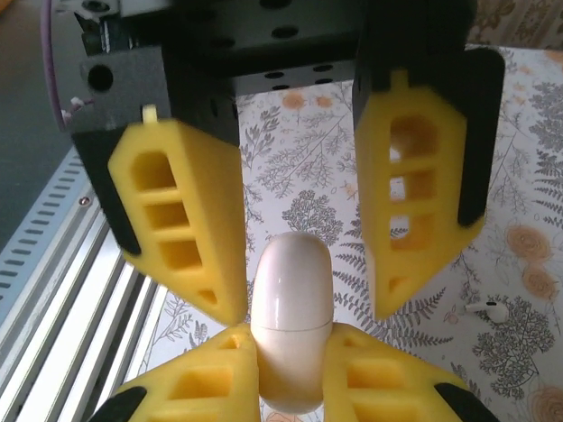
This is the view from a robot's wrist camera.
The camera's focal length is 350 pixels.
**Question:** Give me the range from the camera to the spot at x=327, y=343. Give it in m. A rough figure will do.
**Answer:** Maybe 0.08 metres.

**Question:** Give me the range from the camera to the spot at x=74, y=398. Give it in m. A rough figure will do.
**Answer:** Maybe 0.26 metres.

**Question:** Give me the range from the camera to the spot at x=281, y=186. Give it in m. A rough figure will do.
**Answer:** Maybe 0.37 metres.

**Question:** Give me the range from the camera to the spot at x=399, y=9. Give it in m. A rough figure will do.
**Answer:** Maybe 0.07 metres.

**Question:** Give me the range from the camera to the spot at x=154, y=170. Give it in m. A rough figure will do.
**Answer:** Maybe 0.09 metres.

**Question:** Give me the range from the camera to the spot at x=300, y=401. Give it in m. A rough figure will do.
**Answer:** Maybe 0.08 metres.

